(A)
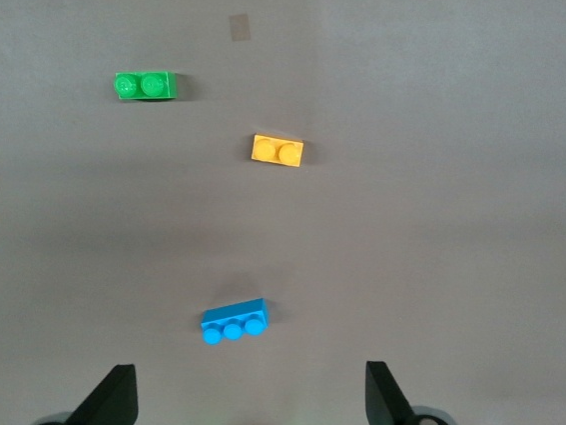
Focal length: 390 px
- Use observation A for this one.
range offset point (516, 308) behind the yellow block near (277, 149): 11.4 centimetres
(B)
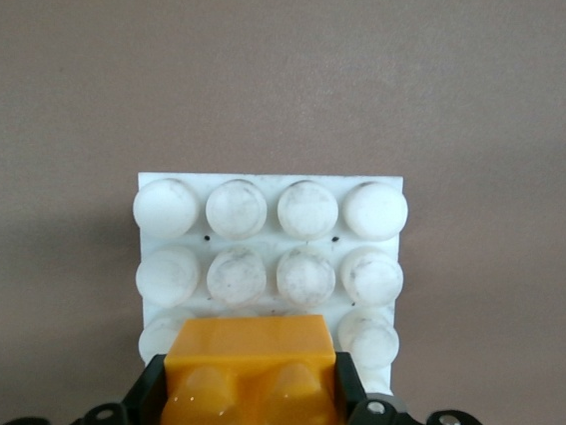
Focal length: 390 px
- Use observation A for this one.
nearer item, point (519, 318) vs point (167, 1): point (167, 1)
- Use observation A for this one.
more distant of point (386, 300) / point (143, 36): point (386, 300)
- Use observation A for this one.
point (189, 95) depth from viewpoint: 51.0 centimetres
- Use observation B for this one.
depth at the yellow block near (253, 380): 13.7 centimetres
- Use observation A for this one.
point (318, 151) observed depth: 53.4 centimetres
